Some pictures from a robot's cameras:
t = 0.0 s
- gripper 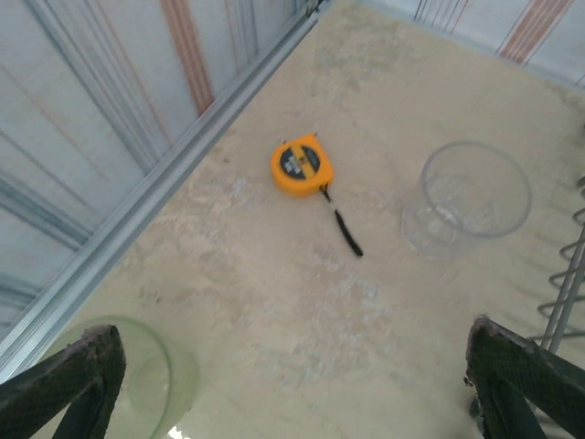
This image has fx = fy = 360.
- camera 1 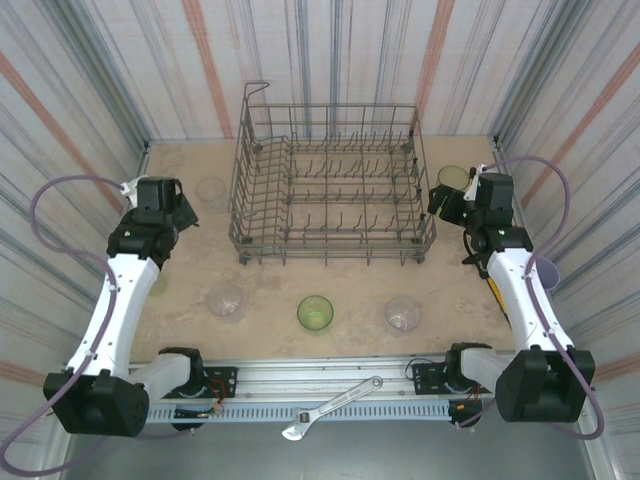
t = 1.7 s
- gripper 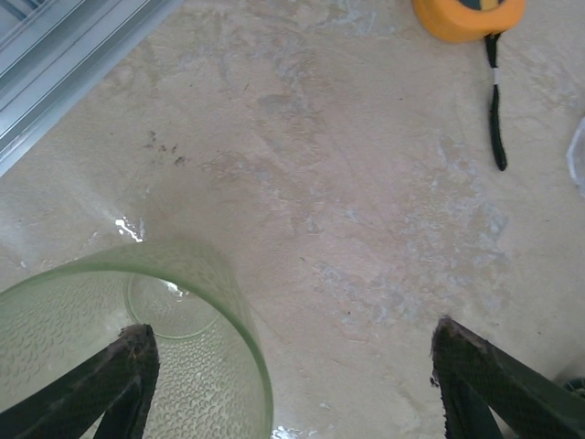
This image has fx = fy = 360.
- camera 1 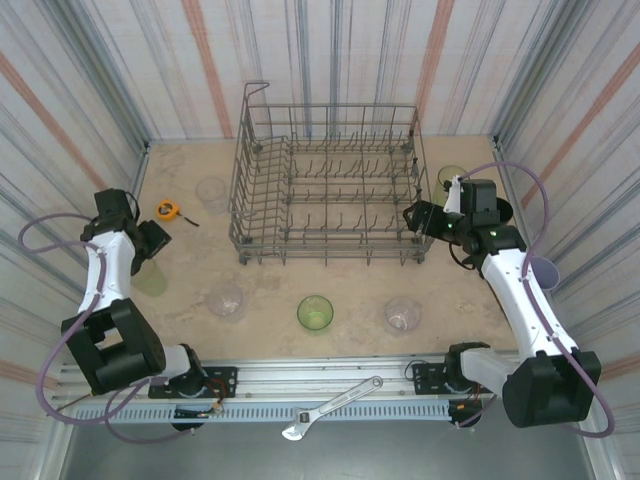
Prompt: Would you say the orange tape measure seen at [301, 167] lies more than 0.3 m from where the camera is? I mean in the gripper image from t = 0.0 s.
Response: yes

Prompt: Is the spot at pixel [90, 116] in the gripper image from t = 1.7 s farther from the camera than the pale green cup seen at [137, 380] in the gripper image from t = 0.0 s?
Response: no

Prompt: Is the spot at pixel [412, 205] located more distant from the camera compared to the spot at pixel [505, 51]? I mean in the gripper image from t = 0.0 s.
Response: no

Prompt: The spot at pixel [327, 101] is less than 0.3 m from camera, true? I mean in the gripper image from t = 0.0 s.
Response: no

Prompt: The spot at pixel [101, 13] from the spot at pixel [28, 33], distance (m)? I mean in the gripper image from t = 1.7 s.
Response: 0.045 m

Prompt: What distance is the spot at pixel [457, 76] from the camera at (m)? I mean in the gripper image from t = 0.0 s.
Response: 0.436 m

